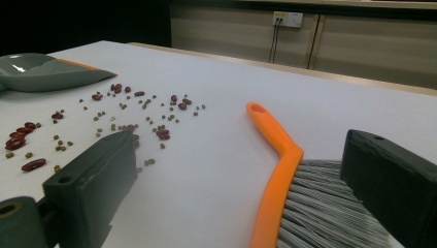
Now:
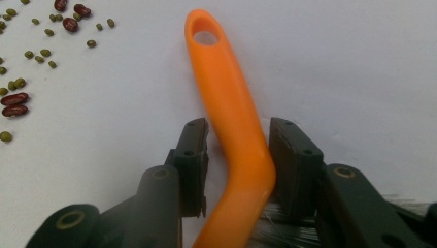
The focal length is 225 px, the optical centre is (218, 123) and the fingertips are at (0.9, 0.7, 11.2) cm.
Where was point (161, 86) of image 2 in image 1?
[237, 130]
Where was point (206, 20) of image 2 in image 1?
[258, 104]
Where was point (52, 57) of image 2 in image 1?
[175, 118]
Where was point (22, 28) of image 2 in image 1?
[155, 107]
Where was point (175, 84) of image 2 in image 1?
[244, 129]
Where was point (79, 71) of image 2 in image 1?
[192, 124]
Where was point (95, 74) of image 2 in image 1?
[201, 125]
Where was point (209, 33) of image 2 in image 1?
[258, 110]
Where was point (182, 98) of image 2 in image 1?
[250, 135]
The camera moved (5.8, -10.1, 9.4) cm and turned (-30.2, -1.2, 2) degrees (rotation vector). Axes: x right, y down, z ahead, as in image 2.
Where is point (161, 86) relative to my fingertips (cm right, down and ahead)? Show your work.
In image 1: (237, 130)
Lens distortion: small
With the camera's turn undone = (237, 130) rotated by (30.2, 1.2, -2) degrees = (243, 0)
Parallax in y = 0 - 86 = -86 px
Pixels from centre = 0 - 123 = -123 px
Depth = (focal length * move down - pixels from centre * move ahead) / parallax = (225 * (-10.1) - (-123) * 9.4) / (-86) = (-2272.5 - (-1156.2)) / (-86) = -1116.3 / (-86) = 13.0 cm
Right of the camera = (x - centre x) * depth / focal length = (161 - 218) * 13.0 / 225 = -3.3 cm
Down from the camera = (y - centre y) * depth / focal length = (86 - 123) * 13.0 / 225 = -2.1 cm
From the fingertips = (right, down, depth) - fingertips = (-3.3, -2.1, 13.0) - (0.9, 0.7, 11.2) = (-4.2, -2.8, 1.8) cm
Would closing now pinch that exact spot? no
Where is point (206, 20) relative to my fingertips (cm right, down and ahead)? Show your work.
In image 1: (258, 104)
Lens distortion: small
With the camera's turn undone = (258, 104) rotated by (30.2, 1.2, -2) degrees = (269, -37)
Parallax in x = 269 - 206 = 63 px
Pixels from centre = 269 - 218 = 51 px
Depth = (focal length * move right - pixels from centre * move ahead) / parallax = (225 * 5.8 - 51 * 9.4) / 63 = (1305 - 479.4) / 63 = 825.6 / 63 = 13.1 cm
Right of the camera = (x - centre x) * depth / focal length = (206 - 218) * 13.1 / 225 = -0.7 cm
Down from the camera = (y - centre y) * depth / focal length = (20 - 123) * 13.1 / 225 = -6.0 cm
From the fingertips = (right, down, depth) - fingertips = (-0.7, -6.0, 13.1) - (0.9, 0.7, 11.2) = (-1.6, -6.7, 1.9) cm
Would closing now pinch that exact spot? no
